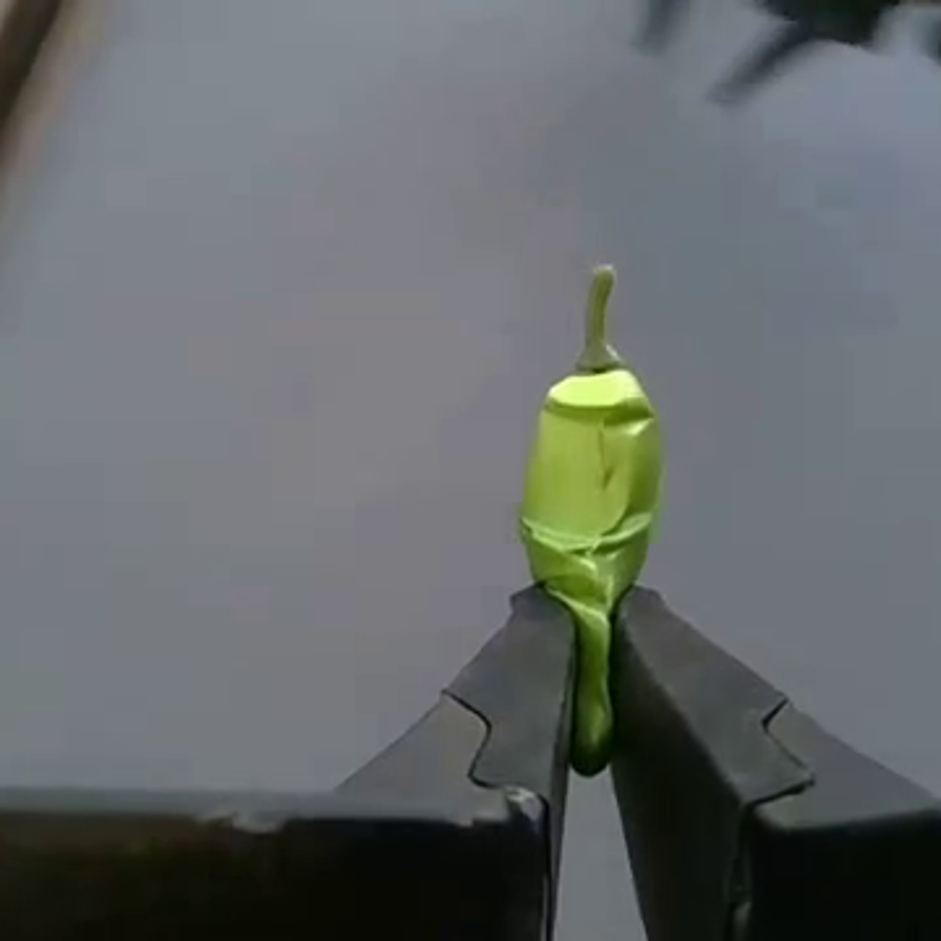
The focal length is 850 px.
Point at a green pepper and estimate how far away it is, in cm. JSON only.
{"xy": [594, 466], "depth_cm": 10.1}
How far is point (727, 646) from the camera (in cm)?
34.8
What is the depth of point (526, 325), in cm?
37.0
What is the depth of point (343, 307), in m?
0.37
